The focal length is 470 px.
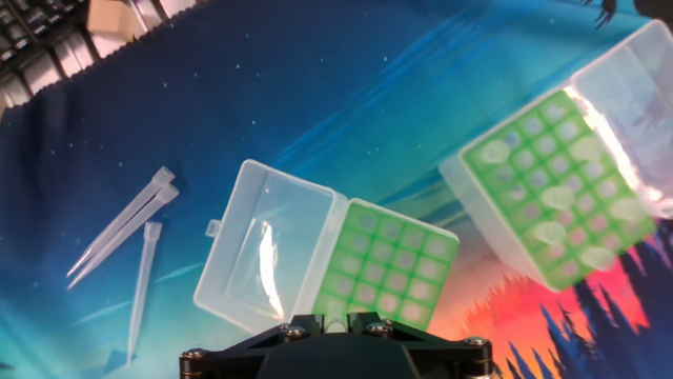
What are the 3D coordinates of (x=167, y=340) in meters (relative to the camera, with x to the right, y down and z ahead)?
(-0.177, 0.147, 0.488)

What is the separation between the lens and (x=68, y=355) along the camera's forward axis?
49.0 cm

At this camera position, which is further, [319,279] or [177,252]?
[177,252]

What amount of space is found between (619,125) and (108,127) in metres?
0.511

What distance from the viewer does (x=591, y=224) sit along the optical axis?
340 mm

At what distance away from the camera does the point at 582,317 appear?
47.5 cm

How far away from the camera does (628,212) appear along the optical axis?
0.338m

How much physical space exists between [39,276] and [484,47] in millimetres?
507

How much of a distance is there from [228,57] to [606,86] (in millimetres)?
375

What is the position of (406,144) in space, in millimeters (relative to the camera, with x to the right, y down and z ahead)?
(66, -52, 478)

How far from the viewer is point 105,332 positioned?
1.605 feet

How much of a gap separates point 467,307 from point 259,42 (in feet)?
1.114

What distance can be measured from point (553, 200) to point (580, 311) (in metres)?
0.196

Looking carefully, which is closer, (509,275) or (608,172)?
(608,172)

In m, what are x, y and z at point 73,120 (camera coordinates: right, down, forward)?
(-0.274, -0.077, 0.488)

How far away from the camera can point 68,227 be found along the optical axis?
0.490 m

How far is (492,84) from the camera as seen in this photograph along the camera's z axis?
1.552 feet

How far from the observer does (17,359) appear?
0.491m

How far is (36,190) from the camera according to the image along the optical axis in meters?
0.487

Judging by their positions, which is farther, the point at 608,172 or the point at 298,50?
the point at 298,50

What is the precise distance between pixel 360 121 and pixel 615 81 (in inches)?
9.93
